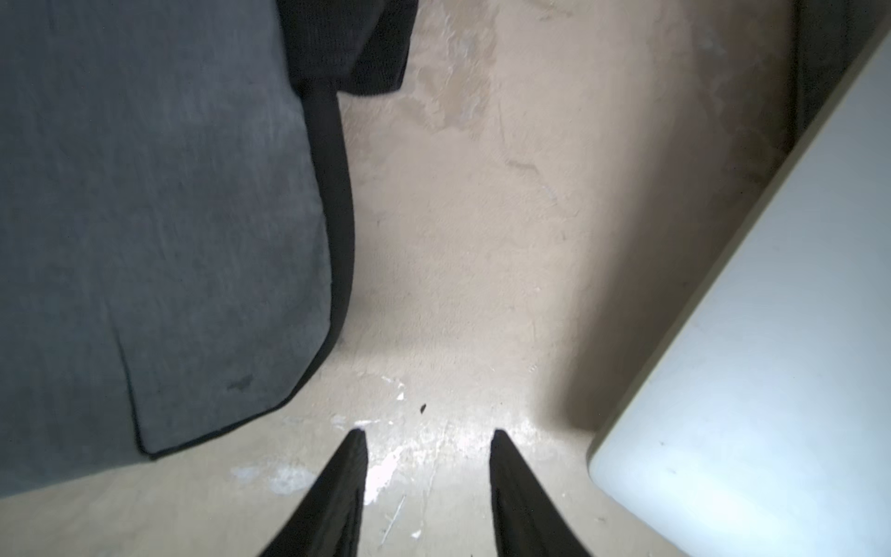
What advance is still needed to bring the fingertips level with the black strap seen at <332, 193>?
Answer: 6.4cm
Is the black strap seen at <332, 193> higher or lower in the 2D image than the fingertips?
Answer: Higher
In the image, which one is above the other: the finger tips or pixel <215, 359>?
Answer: Pixel <215, 359>
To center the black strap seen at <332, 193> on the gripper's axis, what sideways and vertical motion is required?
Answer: 4.1cm to the left and 5.7cm up
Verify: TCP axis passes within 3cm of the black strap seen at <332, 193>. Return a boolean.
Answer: False
